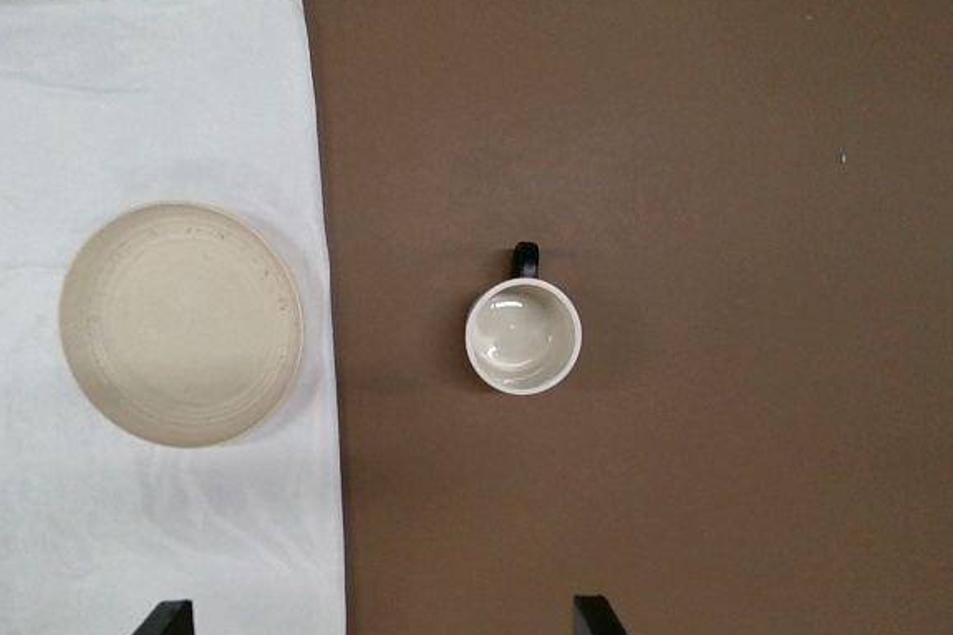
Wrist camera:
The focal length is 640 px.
Find the beige plate at (181, 307) in the image. Is the dark handle at (527, 256) to the right or left of it?
right
what move in the camera's directions, left/right, up/down and forward/back, gets the beige plate at (181, 307) to where the mug at (524, 324) is? Answer in centimetres. Use signs: + is left and up and forward.
[-32.2, -1.6, 0.3]
Is the beige plate at (181, 307) skinnier than 13 cm? (Y/N)
N.
